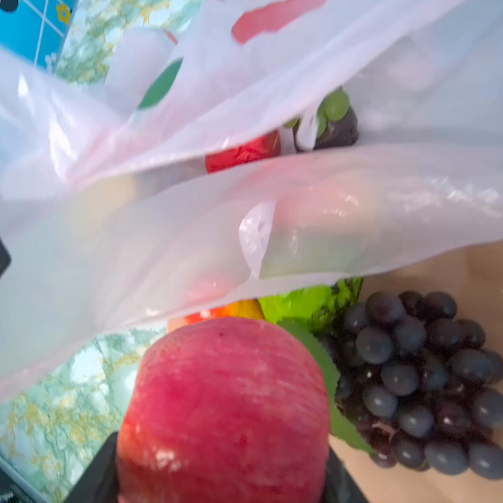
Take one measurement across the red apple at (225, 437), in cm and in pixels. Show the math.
Actual span ≈ 4.9 cm
Endpoints: (118, 437), (328, 437)
Span in the image = 328 − 118 = 210 px
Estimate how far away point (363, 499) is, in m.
0.068
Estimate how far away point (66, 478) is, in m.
0.347
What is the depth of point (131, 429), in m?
0.077
